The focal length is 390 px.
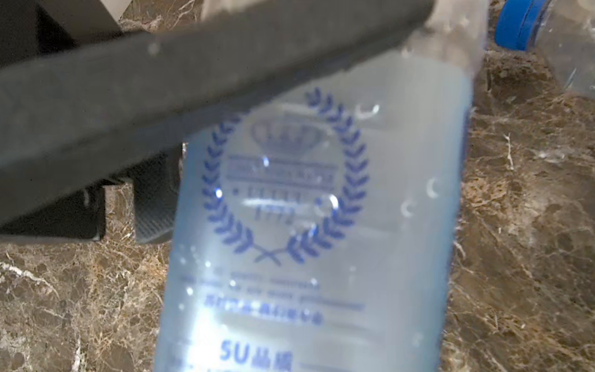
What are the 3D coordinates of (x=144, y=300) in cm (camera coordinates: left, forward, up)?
(13.2, 31.6, -9.3)

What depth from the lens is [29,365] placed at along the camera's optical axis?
0.331m

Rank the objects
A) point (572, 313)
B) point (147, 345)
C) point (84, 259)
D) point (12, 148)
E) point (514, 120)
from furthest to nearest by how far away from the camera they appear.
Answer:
point (84, 259) > point (147, 345) > point (514, 120) > point (572, 313) > point (12, 148)

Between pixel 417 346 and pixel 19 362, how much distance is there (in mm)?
418

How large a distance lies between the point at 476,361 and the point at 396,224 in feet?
0.660

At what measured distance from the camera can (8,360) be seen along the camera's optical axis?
1.125ft

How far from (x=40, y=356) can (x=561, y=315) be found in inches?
16.17

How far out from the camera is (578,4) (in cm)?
24.7

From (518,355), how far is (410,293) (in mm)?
200

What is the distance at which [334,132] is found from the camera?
64 millimetres

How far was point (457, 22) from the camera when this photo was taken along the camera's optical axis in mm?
71

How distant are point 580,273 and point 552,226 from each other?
2.9 centimetres

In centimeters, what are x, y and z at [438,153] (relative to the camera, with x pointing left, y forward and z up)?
(-2.3, 6.7, 0.5)

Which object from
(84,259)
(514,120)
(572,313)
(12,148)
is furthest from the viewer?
(84,259)

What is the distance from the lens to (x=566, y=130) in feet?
0.856

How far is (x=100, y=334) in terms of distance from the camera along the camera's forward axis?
31.8 centimetres

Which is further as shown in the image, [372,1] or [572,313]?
[572,313]

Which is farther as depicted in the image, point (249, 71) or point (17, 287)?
point (17, 287)

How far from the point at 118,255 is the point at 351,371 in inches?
13.44

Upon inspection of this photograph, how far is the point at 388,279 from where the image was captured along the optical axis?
6.1 centimetres

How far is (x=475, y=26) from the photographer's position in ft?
0.240

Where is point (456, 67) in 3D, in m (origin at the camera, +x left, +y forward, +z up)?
(-0.026, 0.070, 0.018)

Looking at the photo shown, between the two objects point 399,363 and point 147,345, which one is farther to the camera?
point 147,345
